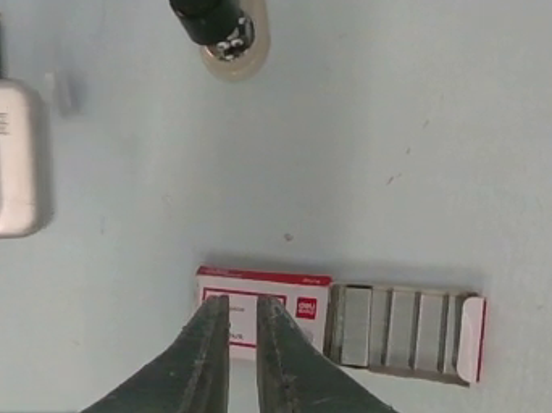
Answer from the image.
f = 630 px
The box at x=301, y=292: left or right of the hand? right
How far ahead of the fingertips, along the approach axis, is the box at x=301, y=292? 89 millimetres
